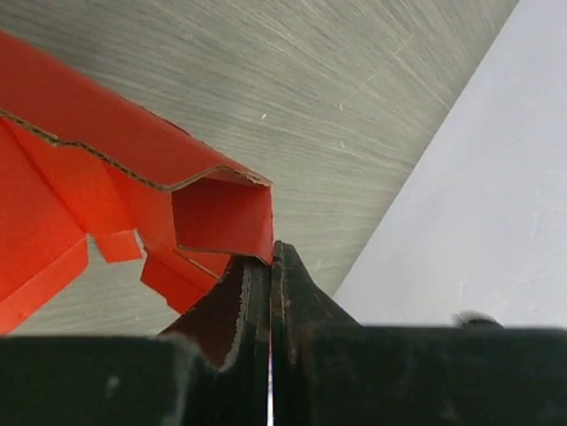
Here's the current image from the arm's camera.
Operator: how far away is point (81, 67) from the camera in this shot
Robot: 19.8 cm
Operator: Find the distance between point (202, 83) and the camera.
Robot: 25.7 cm
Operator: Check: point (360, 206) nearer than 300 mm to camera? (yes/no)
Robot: no
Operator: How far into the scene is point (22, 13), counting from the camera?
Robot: 16.9 cm
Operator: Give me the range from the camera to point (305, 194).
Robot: 43.2 cm
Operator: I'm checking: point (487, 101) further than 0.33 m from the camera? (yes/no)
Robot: yes
